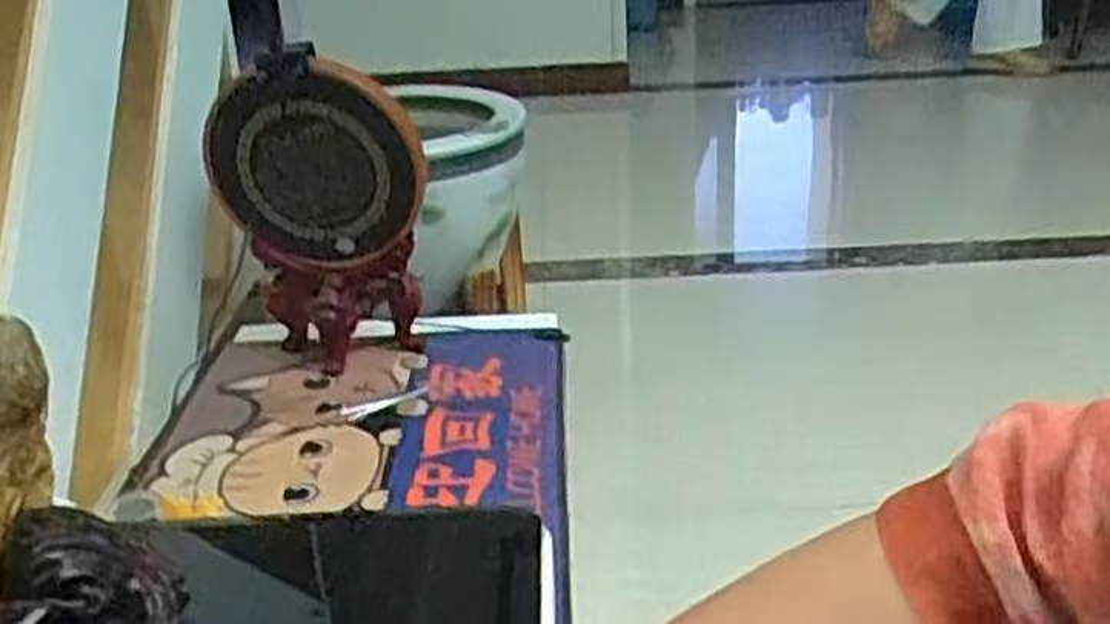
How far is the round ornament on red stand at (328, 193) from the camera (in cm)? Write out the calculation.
Edges: (241, 71), (341, 372)
Physical size ≈ 36.8 cm
Size in pixels = √((341 − 241)² + (372 − 71)²) = 317 px
Focal length ≈ 1100 px
Depth = focal length × physical size ÷ size in pixels = 1100 × 36.8 ÷ 317 = 127.7 cm
